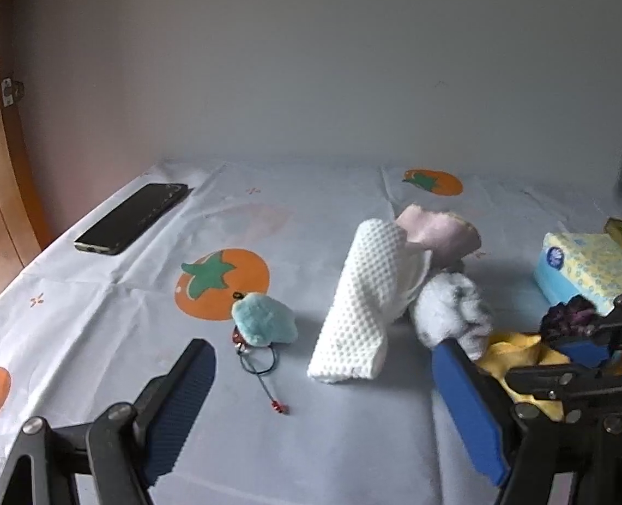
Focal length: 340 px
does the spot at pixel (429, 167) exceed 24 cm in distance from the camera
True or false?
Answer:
true
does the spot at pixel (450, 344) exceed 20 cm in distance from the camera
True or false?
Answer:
false
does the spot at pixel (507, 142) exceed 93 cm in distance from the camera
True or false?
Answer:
false
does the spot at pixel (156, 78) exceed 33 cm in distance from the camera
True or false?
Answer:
true
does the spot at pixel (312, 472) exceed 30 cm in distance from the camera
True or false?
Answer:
false
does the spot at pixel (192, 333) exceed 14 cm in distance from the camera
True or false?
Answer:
true
